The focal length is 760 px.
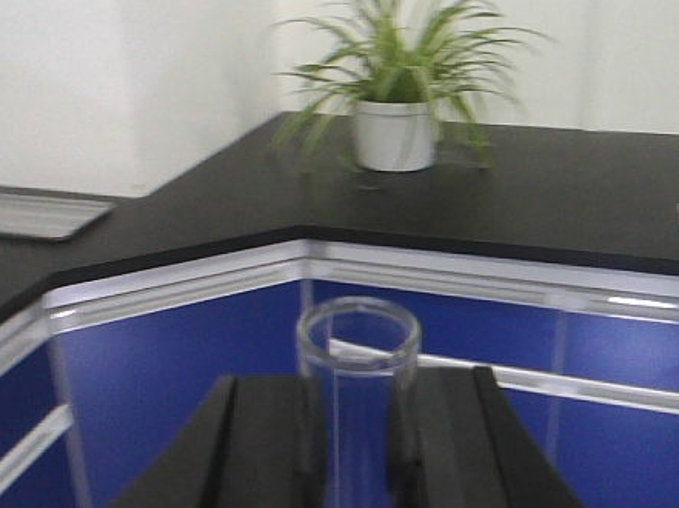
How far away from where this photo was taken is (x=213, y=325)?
1139 mm

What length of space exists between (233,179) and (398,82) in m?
0.330

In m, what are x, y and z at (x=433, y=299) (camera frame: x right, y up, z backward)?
(0.142, -0.069, -1.140)

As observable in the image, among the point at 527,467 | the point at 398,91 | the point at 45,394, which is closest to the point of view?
the point at 527,467

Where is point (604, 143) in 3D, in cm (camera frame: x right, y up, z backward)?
(53.1, 22.1, -151.6)

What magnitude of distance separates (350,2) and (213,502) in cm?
171.8

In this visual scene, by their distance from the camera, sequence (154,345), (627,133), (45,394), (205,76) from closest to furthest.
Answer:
1. (45,394)
2. (154,345)
3. (205,76)
4. (627,133)

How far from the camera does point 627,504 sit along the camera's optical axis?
1.178 m

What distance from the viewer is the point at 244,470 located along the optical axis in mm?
90

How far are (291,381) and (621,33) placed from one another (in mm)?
1648

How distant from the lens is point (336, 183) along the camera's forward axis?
128.9 cm

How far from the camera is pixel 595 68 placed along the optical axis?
1607mm

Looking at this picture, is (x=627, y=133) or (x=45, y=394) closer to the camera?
(x=45, y=394)

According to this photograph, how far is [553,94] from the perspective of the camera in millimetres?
1651

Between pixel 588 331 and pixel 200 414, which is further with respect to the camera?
pixel 588 331

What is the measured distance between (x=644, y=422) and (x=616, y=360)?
10.7cm

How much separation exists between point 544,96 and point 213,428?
1670 mm

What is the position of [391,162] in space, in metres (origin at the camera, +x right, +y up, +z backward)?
(0.094, 0.163, -1.347)

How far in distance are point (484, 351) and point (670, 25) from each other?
85.9 centimetres

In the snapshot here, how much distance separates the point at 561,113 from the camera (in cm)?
166.1

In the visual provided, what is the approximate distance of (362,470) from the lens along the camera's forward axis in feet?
0.339

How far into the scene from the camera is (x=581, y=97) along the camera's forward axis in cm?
163.8

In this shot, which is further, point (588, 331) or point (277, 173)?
point (277, 173)
